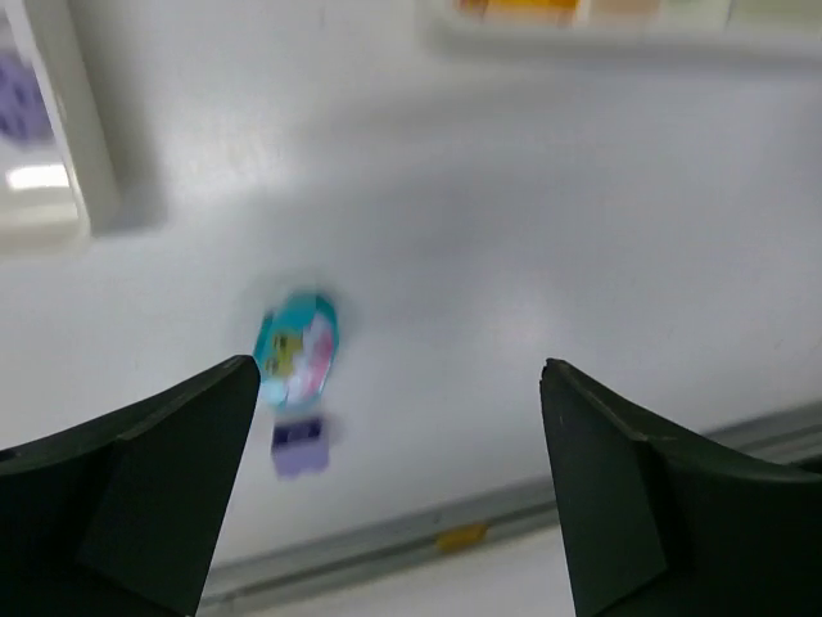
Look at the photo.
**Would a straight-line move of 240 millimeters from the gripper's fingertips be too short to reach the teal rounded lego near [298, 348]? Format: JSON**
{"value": false}

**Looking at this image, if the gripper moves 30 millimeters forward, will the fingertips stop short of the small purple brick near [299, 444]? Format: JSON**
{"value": true}

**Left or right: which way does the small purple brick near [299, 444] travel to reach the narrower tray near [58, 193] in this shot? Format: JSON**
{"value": "left"}

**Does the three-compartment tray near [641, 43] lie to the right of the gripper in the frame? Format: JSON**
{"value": true}

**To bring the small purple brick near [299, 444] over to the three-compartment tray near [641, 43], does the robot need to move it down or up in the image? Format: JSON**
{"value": "up"}

